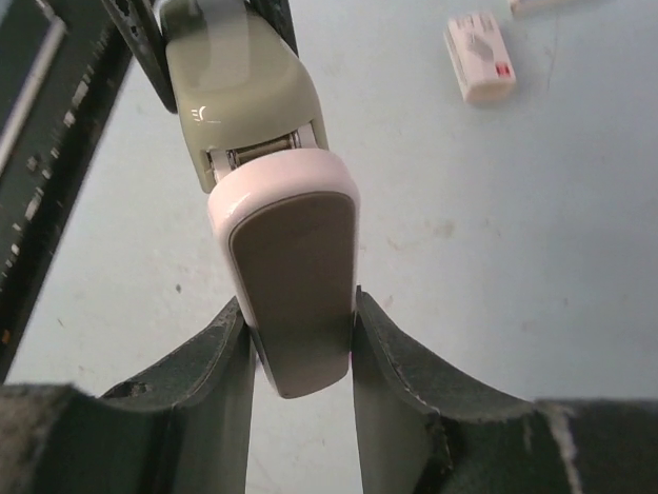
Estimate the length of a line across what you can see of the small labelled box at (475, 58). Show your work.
Actual size ≈ 3.2 cm
Edge pixels: (454, 65), (505, 50)
Apparent size = sqrt((505 - 454)^2 + (65 - 50)^2) = 53 px
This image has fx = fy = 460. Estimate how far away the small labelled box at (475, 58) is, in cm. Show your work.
Depth = focal length * actual size / apparent size = 460 * 3.2 / 53 = 27.8 cm
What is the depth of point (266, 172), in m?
0.082
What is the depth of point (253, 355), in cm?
12.4
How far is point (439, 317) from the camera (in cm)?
26.4
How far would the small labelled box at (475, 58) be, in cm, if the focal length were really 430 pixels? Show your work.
Depth = focal length * actual size / apparent size = 430 * 3.2 / 53 = 26.0 cm
